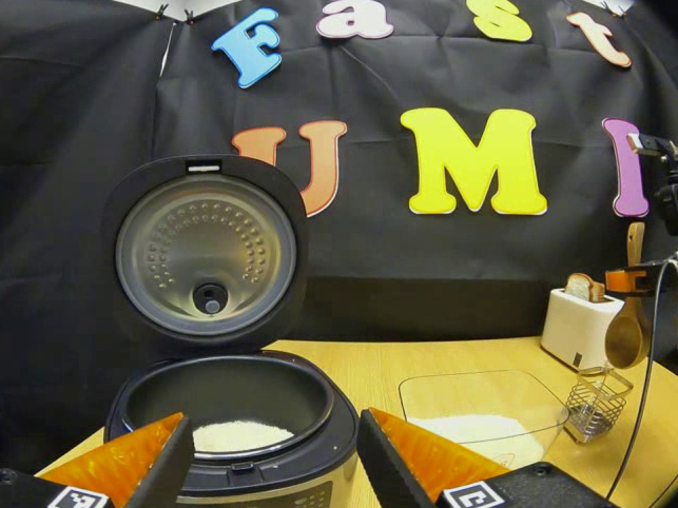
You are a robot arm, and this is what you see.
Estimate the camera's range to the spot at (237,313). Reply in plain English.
In this image, the depth of the spot at (237,313) is roughly 35.3 centimetres.
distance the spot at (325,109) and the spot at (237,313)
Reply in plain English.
A string stretched from the spot at (325,109) to the spot at (237,313) would measure 68.0 centimetres.
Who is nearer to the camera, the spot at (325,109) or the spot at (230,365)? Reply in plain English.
The nearer to the camera, of the spot at (325,109) and the spot at (230,365), is the spot at (230,365).
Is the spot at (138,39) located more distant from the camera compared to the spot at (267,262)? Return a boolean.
True
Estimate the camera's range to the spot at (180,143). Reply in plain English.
From where the picture was taken, the spot at (180,143) is about 87.3 centimetres away.
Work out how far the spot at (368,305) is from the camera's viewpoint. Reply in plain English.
From the viewpoint of this photo, the spot at (368,305) is 78.6 centimetres away.
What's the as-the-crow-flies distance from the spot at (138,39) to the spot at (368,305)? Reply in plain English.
In the real scene, the spot at (138,39) and the spot at (368,305) are separated by 122.7 centimetres, point to point.
